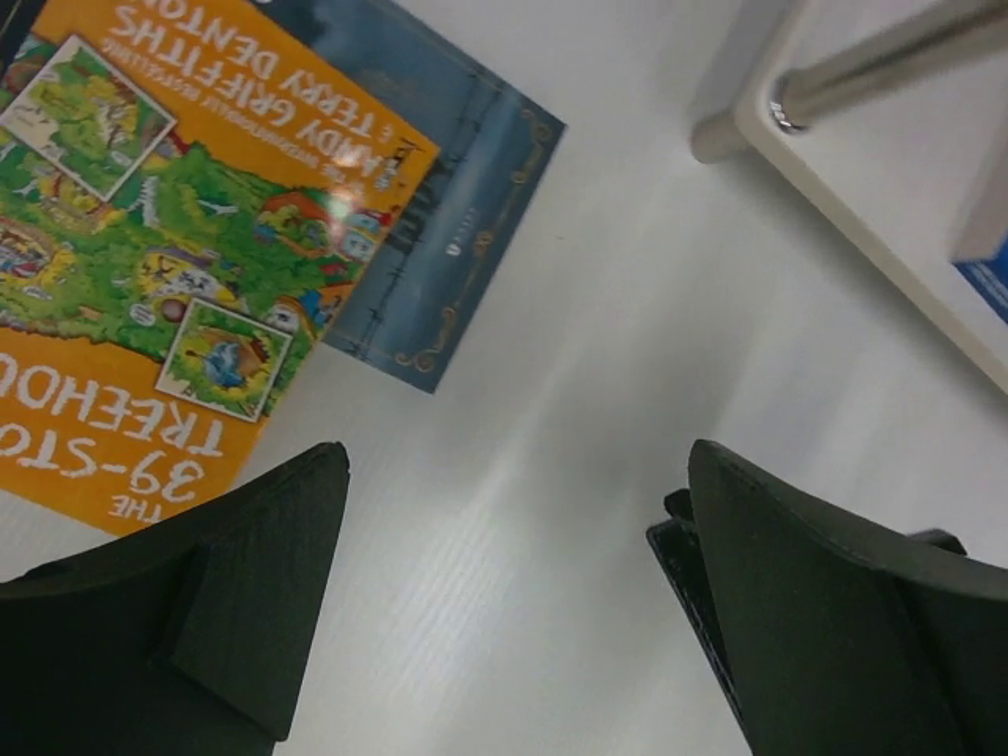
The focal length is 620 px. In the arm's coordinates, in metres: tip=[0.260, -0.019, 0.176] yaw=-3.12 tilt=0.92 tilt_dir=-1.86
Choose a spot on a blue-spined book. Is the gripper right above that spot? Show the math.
Blue-spined book: at (403, 322)
Where the gripper would land: (395, 416)
Error right in the image: about 0.001 m
Error up in the image: about 0.044 m
Image right, in the arm's axes = (cos(yaw), sin(yaw)) = (cos(-3.12), sin(-3.12)) = (-1.000, -0.022)
Image up, in the arm's axes = (-sin(yaw), cos(yaw)) = (0.022, -1.000)
Move = error right * image right + error up * image up = 0.001 * (-1.000, -0.022) + 0.044 * (0.022, -1.000) = (0.000, -0.044) m
Target = tip + move = (0.260, -0.019) + (0.000, -0.044) = (0.260, -0.063) m
Distance to move = sqrt(0.000^2 + (-0.044)^2) = 0.044 m
Lined up (within 0.02 m)? 0.044 >= 0.02, so no
